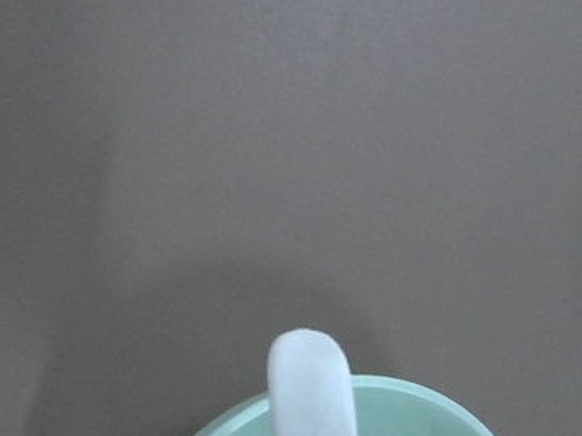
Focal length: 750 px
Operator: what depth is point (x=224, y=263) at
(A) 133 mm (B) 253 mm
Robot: B
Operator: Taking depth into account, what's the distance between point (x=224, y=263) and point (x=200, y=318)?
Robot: 20 mm
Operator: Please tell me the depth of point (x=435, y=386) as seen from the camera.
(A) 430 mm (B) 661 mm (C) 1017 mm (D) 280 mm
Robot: D
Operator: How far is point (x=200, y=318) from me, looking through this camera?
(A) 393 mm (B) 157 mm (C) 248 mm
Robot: C
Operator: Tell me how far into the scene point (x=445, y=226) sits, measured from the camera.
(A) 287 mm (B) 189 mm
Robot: A
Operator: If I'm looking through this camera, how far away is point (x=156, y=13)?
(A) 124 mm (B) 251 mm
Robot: B
